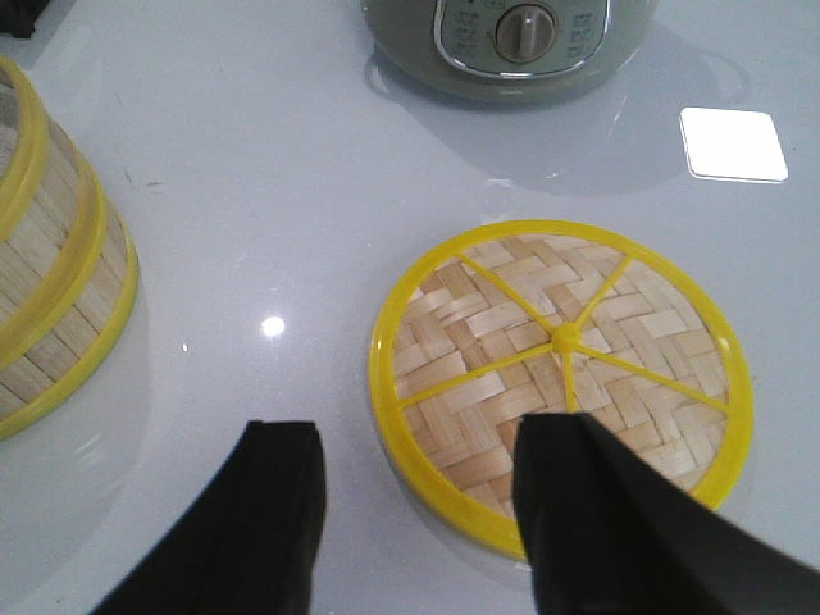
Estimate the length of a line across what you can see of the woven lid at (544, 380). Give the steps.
Actual size ≈ 21.9 cm
Opposite edges: (378, 423), (731, 332)
Size in pixels = √((731 - 378)² + (423 - 332)²) = 365 px
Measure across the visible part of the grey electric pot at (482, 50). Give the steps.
Actual size ≈ 19.8 cm
Opposite edges: (383, 50), (636, 50)
Size in pixels = 636 - 383 = 253 px
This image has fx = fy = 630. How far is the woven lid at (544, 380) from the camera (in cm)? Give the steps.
Depth = focal length × actual size / size in pixels = 630 × 21.9 / 365 = 37.8 cm
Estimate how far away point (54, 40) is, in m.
0.562
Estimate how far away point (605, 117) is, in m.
0.515
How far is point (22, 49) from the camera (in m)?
0.555
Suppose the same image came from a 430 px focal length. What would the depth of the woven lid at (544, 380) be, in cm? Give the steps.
Depth = focal length × actual size / size in pixels = 430 × 21.9 / 365 = 25.8 cm
